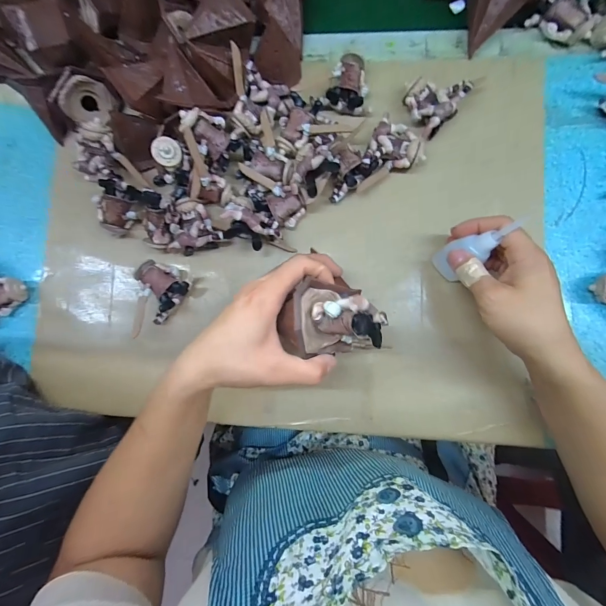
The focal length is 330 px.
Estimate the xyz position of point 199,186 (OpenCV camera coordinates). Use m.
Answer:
(-0.105, -0.119, 0.331)

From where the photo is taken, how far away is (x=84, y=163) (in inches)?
13.78

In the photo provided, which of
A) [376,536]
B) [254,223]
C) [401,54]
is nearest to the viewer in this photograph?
[376,536]

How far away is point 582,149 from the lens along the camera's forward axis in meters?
0.337

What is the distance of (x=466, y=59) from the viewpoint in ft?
1.172

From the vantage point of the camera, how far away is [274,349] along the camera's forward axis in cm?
24.3

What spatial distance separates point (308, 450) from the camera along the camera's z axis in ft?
1.353

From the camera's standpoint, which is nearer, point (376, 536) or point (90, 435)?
point (376, 536)

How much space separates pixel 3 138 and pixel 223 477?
49.9cm

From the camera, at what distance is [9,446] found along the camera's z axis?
273mm

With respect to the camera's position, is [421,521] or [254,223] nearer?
[421,521]

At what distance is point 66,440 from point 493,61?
586 mm

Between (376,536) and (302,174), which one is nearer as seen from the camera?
(376,536)

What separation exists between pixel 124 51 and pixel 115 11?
0.066 meters

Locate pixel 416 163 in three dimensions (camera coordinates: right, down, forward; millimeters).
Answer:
(117, -144, 337)

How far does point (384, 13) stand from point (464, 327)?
389mm

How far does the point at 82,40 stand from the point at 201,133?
0.586 feet

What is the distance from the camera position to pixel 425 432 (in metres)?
0.330

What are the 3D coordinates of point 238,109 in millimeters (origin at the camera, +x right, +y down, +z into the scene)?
(-68, -204, 344)

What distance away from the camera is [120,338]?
0.367m

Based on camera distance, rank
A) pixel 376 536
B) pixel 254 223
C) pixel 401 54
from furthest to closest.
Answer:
pixel 401 54 → pixel 254 223 → pixel 376 536

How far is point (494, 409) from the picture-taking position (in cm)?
32.0

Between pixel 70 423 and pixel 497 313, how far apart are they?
0.400 metres
